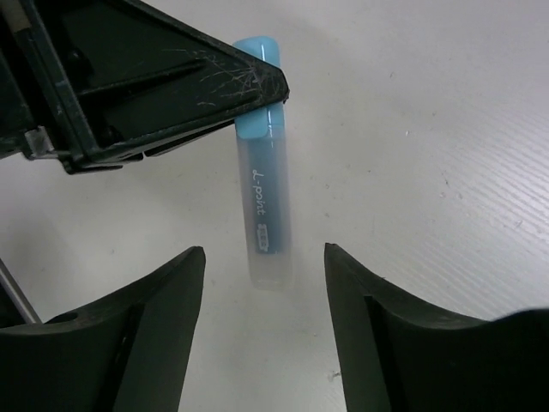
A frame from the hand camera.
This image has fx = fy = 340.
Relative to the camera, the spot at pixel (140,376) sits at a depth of 8.0 cm.
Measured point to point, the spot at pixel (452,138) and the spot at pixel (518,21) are 7.5 cm apart.
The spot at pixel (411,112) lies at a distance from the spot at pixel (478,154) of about 4.7 cm.
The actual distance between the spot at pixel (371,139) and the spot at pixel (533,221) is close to 10.3 cm.
